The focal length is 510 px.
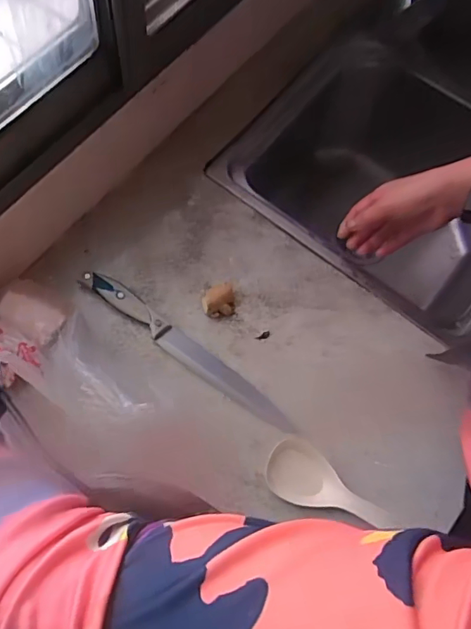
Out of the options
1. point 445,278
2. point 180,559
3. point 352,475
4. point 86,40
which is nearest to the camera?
point 180,559

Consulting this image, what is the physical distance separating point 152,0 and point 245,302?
15.13 inches

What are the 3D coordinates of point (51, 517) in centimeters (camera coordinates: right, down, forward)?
(-9.4, 10.4, 24.5)

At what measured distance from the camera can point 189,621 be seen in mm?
182

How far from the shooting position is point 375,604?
158 millimetres

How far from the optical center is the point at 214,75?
74.6cm

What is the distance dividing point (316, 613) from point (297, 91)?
76.4 centimetres

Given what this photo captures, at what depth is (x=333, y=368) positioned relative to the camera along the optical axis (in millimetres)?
631

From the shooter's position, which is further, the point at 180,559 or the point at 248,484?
the point at 248,484

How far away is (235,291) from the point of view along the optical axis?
0.65 m

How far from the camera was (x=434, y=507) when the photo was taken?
22.83 inches

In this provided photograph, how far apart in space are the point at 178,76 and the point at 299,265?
285 millimetres

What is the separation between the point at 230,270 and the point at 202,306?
7.2cm

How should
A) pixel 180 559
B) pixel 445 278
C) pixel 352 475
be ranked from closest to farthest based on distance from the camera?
pixel 180 559, pixel 352 475, pixel 445 278

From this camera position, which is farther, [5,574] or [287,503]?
[287,503]

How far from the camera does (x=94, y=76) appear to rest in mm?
531

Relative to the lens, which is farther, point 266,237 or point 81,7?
point 266,237

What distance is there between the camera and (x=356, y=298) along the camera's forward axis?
2.193 feet

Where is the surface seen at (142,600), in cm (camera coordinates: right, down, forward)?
(-3.8, 11.7, 19.5)

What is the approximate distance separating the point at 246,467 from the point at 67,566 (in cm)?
37.3

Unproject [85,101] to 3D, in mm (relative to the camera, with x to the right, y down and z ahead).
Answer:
(-159, -224, 538)

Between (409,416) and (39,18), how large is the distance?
25.82 inches

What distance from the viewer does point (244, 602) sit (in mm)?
178
